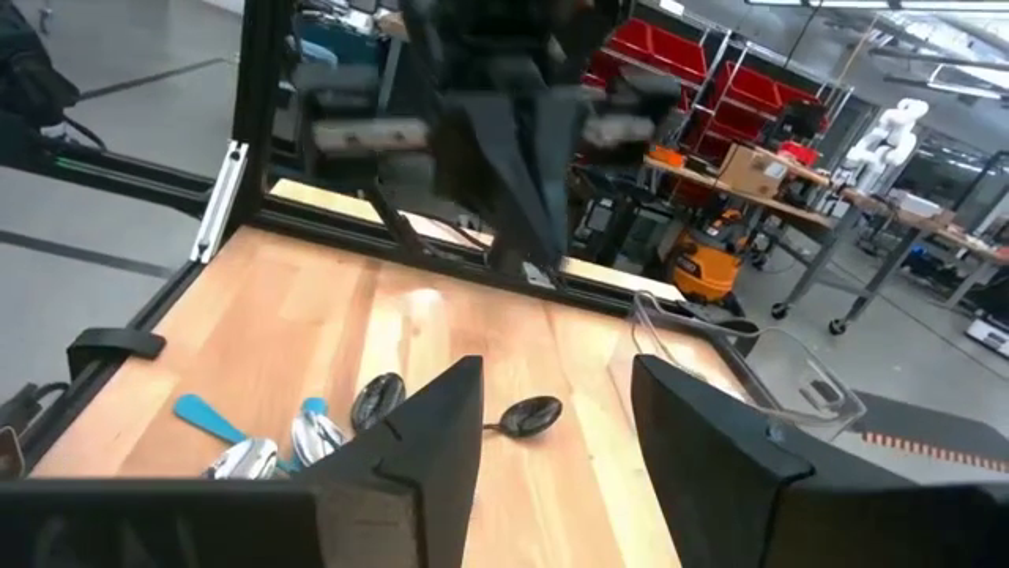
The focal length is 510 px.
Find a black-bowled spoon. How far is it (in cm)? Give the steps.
Pixel: (530, 417)
Edge pixels: (500, 432), (560, 402)
Apparent size = √((560 − 500)² + (432 − 402)²) = 67 px
Actual size ≈ 6.6 cm
Depth = focal length × actual size ÷ apparent size = 510 × 6.6 ÷ 67 = 50.2 cm
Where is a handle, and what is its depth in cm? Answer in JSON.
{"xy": [194, 409], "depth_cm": 39.1}
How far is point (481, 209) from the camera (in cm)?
23.9
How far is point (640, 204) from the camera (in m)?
2.986
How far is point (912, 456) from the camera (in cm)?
244.8
